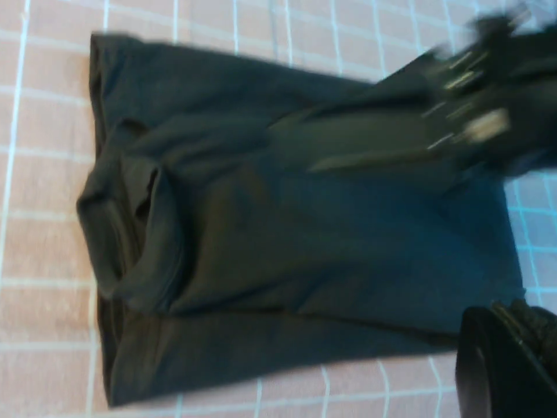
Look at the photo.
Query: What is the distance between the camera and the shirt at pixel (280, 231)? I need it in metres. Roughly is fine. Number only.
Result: 0.37
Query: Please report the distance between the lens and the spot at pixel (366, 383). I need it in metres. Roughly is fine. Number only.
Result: 0.37
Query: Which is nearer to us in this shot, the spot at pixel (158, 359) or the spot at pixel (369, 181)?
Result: spot at pixel (158, 359)
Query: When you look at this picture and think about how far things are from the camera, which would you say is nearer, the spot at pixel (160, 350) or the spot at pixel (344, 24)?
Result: spot at pixel (160, 350)
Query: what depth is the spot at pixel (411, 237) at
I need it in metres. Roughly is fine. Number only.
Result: 0.42
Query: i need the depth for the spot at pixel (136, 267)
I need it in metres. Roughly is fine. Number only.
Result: 0.32
